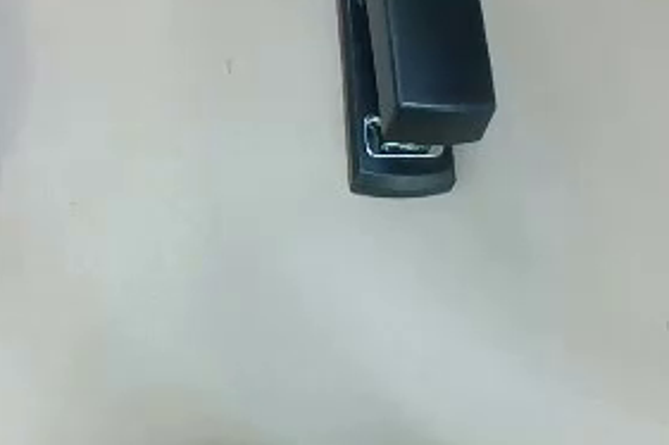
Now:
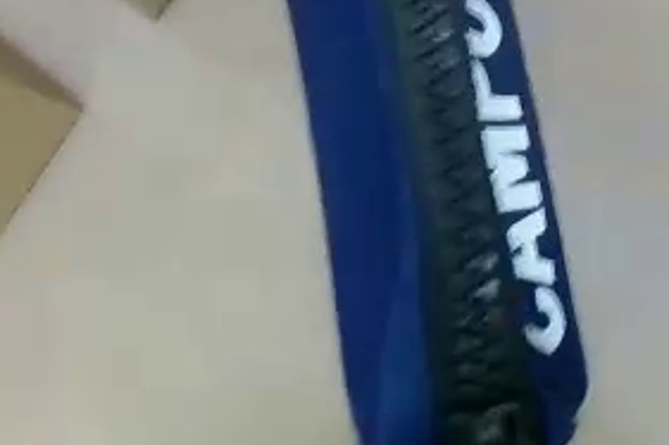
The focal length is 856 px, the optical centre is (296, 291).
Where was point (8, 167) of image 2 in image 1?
out of view
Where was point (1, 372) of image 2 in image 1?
out of view
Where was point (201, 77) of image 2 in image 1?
out of view
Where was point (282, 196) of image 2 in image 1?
out of view
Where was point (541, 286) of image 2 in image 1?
out of view
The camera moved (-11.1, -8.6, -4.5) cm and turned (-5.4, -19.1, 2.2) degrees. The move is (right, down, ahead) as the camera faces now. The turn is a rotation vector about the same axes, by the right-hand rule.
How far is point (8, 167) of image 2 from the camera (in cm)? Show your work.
Match in image 1: out of view, so can't triangulate
Depth by eye ≈ 32.7 cm
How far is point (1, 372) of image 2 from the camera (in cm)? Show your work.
Match in image 1: out of view, so can't triangulate
Depth by eye ≈ 35.4 cm
